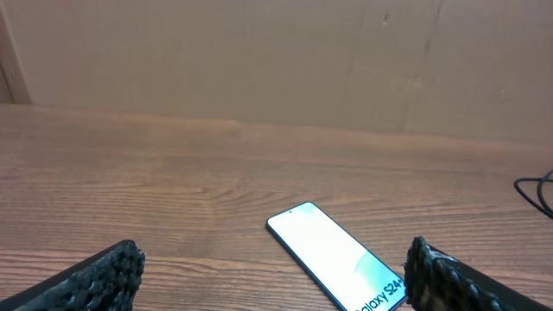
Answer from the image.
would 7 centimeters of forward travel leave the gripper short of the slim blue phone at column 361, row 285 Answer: yes
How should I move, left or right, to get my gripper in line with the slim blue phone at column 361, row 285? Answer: right
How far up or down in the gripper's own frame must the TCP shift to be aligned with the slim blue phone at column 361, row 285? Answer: down 16.3 centimeters
